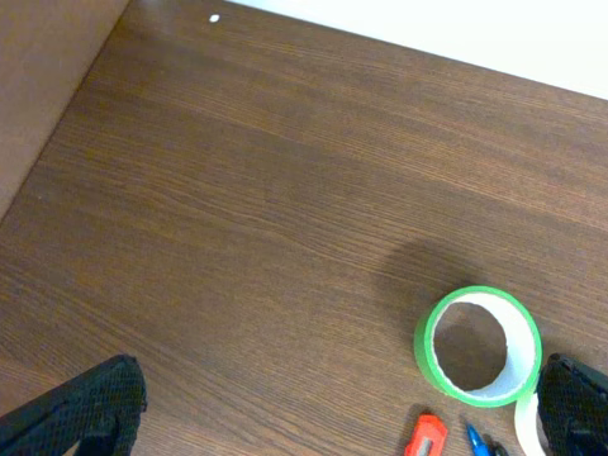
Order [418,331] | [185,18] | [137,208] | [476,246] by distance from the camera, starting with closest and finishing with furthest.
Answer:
[418,331]
[476,246]
[137,208]
[185,18]

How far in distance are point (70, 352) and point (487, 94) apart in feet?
1.565

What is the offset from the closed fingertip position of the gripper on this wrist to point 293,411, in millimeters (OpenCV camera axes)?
(-17, 121, 253)

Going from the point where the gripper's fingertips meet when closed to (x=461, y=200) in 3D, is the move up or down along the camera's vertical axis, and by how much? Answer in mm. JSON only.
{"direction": "up", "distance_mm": 61}

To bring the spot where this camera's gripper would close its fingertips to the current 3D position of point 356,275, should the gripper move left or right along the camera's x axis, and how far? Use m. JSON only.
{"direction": "right", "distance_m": 0.041}

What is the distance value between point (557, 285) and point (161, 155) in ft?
1.337

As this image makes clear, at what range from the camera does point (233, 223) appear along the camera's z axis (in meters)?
0.406

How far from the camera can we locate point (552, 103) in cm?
41.3

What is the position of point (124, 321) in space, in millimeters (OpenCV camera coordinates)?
(-160, 84, 386)

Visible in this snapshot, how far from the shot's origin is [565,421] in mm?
79

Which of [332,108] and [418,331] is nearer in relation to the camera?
[418,331]

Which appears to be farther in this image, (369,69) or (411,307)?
(369,69)

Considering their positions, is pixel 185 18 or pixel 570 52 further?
pixel 185 18

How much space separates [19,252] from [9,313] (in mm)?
57

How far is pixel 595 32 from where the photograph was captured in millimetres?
347

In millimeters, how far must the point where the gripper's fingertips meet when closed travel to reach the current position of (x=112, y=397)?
48

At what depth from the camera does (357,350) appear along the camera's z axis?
1.174ft

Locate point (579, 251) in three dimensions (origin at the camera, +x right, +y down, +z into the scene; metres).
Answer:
(0.261, 0.022, 0.364)

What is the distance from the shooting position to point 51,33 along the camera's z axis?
426mm

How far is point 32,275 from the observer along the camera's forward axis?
0.409 metres

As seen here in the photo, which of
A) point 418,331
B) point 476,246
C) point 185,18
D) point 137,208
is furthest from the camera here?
point 185,18

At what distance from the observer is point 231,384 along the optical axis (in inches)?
14.17

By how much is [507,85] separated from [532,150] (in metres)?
0.080

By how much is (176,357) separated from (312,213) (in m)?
0.177

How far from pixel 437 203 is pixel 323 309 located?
0.151m

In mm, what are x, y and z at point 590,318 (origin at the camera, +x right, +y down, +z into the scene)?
(259, 82, 345)

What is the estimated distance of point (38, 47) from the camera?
1.375 ft
